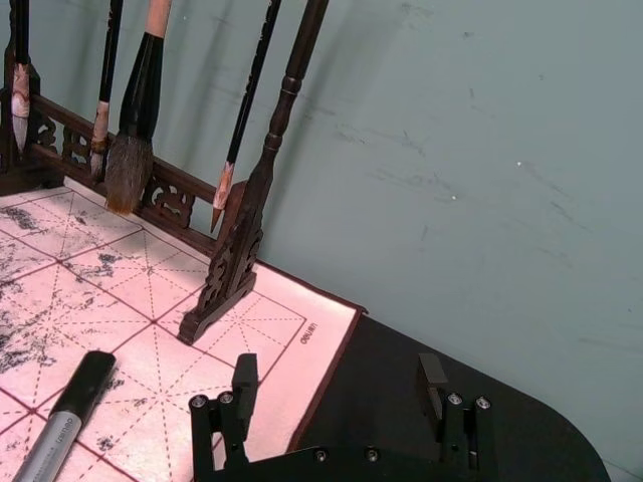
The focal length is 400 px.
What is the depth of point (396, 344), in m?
0.391
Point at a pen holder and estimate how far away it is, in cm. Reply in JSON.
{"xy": [171, 195], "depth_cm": 32.9}
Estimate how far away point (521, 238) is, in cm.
36.9
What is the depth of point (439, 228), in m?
0.386
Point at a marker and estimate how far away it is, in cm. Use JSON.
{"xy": [72, 409], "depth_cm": 21.8}
